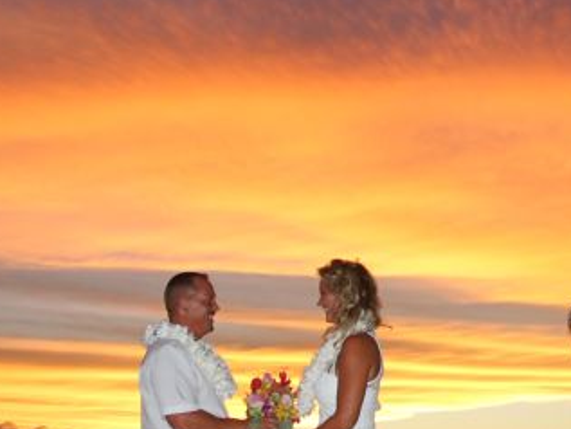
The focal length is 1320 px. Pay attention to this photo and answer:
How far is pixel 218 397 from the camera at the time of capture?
581 centimetres

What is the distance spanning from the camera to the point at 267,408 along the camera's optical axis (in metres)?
5.83

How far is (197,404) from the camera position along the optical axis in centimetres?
564

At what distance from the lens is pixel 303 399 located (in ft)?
19.0

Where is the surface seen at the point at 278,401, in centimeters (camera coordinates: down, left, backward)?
(82, 3, -584)

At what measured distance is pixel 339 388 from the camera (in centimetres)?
559

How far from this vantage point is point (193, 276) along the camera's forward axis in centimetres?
584

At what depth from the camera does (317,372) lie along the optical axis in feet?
18.9

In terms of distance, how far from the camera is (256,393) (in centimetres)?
589

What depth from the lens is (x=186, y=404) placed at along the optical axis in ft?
18.3
